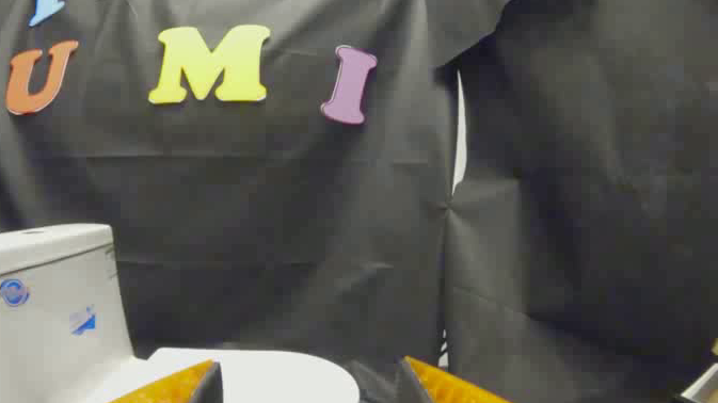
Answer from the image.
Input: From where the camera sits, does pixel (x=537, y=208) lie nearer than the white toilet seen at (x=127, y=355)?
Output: no
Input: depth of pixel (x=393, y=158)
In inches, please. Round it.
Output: About 46 inches.
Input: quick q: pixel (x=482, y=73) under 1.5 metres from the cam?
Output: yes
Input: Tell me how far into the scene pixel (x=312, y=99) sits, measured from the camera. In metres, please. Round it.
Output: Approximately 1.10 metres.
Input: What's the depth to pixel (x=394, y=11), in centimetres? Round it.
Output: Maybe 113 centimetres.
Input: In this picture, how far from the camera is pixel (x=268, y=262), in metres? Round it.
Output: Looks like 1.13 metres.
